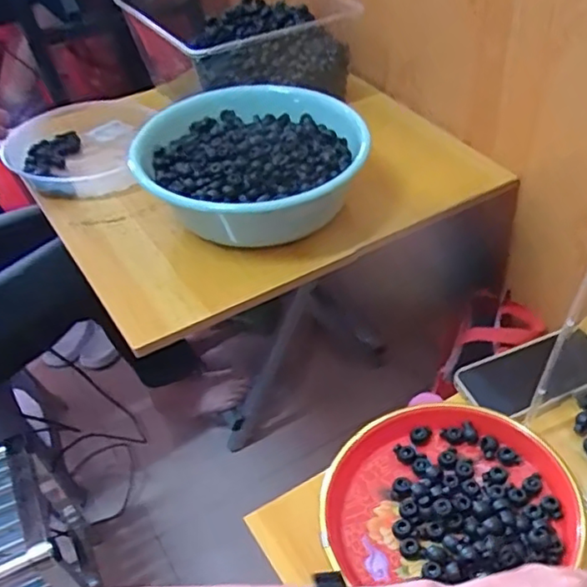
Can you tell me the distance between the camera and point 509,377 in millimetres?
611

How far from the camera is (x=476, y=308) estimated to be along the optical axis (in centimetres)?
96.4

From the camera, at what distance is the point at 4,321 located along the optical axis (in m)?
0.91

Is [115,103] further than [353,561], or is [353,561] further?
[115,103]

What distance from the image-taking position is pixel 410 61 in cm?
112.5

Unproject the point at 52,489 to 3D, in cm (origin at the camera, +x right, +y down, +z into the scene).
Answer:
(-39.6, 33.2, 105.0)

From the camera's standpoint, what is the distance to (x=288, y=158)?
32.60 inches

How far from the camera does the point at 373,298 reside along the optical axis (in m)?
1.19

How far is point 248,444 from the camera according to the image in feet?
3.81

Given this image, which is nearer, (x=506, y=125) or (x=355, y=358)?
(x=506, y=125)

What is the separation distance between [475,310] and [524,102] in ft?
1.01

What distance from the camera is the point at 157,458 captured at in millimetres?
1164

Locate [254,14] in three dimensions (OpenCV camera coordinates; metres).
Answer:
(-0.056, -0.470, 1.168)

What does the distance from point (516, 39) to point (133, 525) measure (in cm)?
95.2

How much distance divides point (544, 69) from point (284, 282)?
43.3cm

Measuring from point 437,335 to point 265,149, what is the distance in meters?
0.52

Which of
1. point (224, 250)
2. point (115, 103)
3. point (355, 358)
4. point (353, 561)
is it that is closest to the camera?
point (353, 561)

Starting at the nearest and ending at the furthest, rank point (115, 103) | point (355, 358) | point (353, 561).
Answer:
point (353, 561) → point (115, 103) → point (355, 358)

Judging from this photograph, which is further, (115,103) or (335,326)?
(335,326)

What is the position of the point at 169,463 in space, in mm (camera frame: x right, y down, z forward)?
(-227, 321, 1156)

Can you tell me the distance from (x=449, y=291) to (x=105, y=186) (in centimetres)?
60.5

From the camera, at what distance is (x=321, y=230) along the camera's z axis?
824mm

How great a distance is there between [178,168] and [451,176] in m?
0.37
